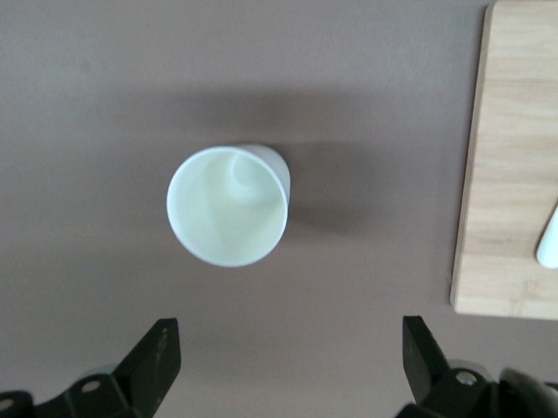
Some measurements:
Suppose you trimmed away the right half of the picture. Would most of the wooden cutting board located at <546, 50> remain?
No
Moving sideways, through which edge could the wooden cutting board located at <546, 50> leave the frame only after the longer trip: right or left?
Left
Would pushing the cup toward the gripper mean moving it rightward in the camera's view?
Yes
